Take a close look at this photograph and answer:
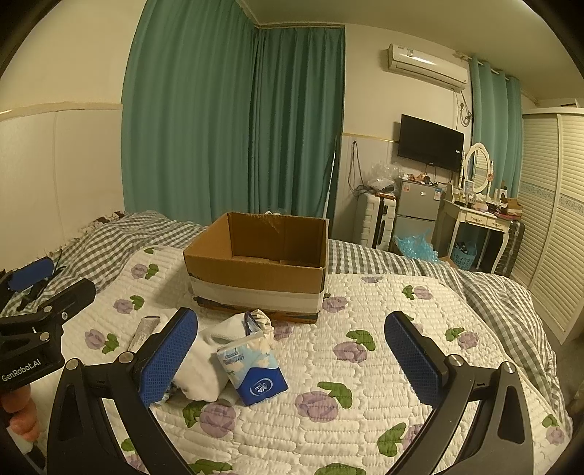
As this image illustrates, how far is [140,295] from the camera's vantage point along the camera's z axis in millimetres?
369

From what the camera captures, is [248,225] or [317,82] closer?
[248,225]

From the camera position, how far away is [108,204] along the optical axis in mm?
662

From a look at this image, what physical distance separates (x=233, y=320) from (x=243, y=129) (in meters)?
2.067

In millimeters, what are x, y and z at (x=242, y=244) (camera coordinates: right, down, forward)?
(-110, 1, 498)

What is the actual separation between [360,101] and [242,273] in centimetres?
215.9

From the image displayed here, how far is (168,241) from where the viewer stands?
1.754ft

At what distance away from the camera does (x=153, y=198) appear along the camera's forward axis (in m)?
1.021

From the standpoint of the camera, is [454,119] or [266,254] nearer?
[266,254]

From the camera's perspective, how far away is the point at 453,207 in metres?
1.632

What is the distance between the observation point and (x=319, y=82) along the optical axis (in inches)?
70.82

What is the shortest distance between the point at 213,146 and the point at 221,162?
0.185 m

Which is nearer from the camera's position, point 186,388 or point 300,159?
point 186,388

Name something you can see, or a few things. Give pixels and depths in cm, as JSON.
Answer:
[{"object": "blue tissue pack", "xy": [255, 369], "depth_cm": 19.5}]

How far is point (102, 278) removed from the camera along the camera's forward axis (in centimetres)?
36.5

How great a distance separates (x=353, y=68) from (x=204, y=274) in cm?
233.7

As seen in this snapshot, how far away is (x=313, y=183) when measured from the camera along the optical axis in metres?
2.206

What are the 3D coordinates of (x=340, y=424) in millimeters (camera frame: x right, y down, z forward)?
(52, 188, 175)
